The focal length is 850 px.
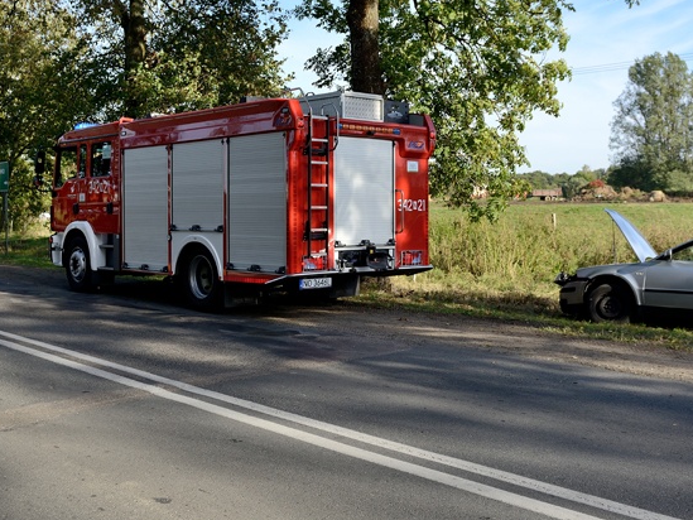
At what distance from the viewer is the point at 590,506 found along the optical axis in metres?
4.36

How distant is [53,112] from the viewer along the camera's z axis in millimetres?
26965

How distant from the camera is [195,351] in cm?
929

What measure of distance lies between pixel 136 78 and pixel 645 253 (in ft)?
46.6

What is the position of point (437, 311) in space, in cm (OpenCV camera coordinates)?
(140, 79, 1308)

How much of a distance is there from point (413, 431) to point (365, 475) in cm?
104

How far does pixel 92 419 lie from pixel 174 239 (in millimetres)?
7698

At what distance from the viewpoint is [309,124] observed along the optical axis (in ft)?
38.2

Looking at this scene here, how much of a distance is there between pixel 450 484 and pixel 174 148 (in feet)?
32.7

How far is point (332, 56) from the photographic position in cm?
1931

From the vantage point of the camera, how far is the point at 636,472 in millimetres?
4933

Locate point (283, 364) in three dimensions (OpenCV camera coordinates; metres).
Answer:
(-0.63, 1.05, 8.54)

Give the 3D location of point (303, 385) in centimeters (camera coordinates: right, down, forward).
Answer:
(-37, 110, 746)

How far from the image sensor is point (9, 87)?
97.0 feet

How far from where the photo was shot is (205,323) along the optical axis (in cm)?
1166

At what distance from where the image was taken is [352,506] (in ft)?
14.5

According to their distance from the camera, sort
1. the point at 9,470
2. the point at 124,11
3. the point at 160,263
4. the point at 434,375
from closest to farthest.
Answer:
the point at 9,470, the point at 434,375, the point at 160,263, the point at 124,11

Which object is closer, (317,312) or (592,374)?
(592,374)

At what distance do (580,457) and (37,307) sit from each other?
33.9ft

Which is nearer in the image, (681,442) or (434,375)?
(681,442)

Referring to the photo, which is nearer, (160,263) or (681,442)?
(681,442)

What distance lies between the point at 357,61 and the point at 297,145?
4.65 meters

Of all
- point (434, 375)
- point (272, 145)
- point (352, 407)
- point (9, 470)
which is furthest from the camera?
point (272, 145)
